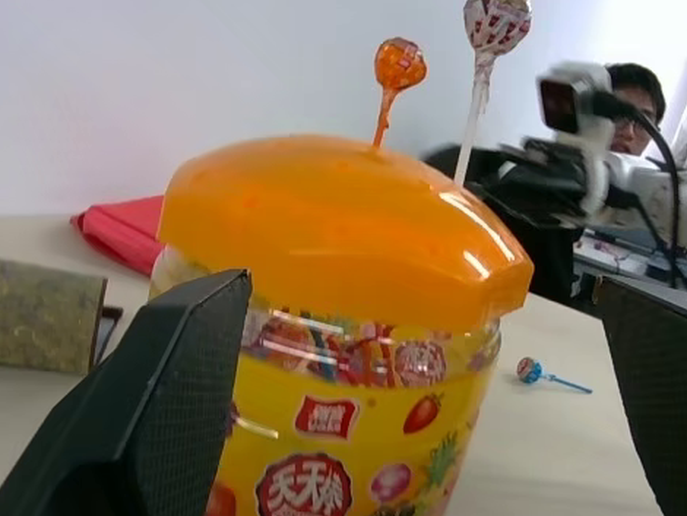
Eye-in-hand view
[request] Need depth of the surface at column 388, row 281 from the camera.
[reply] 0.157 m
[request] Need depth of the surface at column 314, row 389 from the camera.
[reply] 0.161 m
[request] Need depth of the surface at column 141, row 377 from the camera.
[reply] 0.065 m
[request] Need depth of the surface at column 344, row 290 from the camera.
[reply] 0.154 m
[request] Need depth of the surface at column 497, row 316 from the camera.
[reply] 0.185 m
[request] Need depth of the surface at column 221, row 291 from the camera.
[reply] 0.091 m
